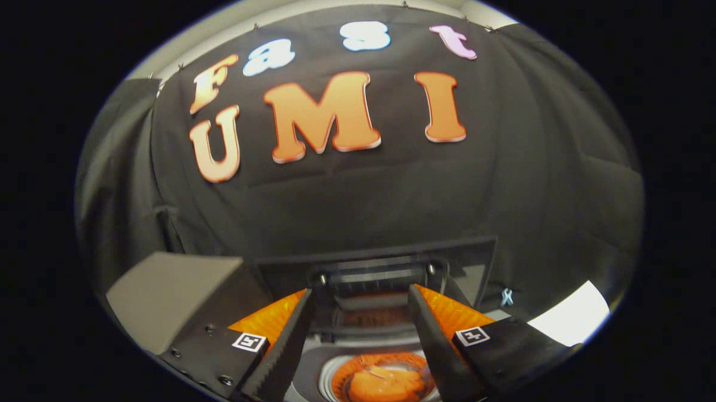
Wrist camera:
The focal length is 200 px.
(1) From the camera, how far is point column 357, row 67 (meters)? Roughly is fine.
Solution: about 0.55 m
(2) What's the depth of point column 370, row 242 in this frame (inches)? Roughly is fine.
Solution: about 27 in
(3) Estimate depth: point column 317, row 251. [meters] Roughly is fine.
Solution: about 0.71 m
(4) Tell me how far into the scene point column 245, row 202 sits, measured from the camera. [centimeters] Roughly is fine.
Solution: about 67 cm
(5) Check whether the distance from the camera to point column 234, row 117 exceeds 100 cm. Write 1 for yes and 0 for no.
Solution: 0
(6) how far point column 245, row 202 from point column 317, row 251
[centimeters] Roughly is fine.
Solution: about 36 cm
